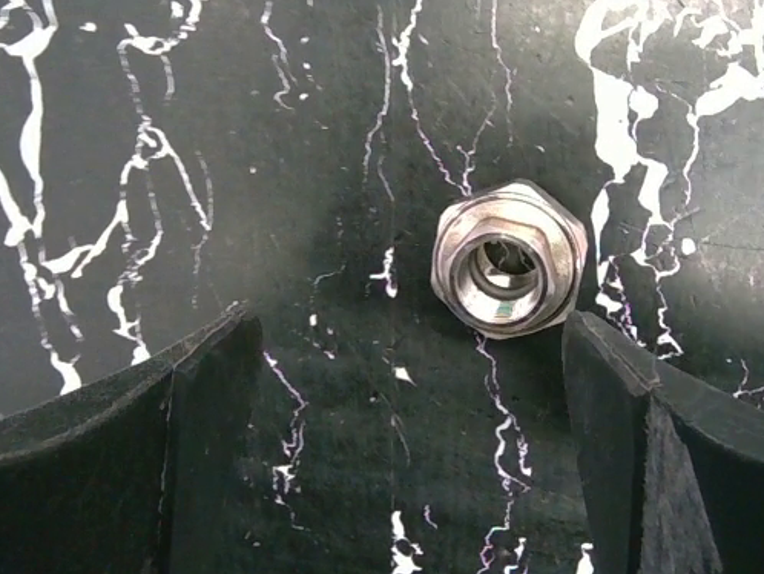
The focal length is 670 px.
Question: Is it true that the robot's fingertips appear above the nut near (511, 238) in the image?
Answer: No.

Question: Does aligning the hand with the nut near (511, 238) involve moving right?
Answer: Yes.

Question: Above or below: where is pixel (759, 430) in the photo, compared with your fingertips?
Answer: Below.

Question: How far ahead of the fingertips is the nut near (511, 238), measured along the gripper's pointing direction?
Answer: 1.4 inches.

